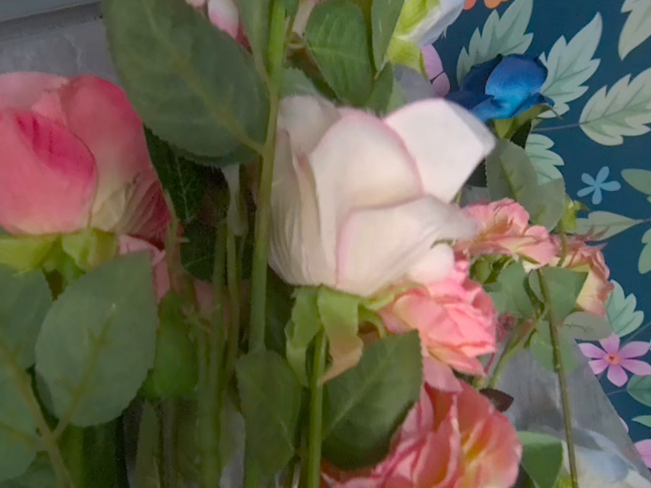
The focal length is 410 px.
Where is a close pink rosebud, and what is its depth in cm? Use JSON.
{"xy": [447, 311], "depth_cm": 14.5}
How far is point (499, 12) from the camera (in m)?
0.334
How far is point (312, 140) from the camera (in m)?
0.116
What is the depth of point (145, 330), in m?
0.126
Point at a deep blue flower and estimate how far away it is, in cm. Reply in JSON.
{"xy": [500, 88], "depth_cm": 29.8}
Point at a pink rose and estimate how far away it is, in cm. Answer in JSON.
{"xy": [36, 152], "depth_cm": 12.2}
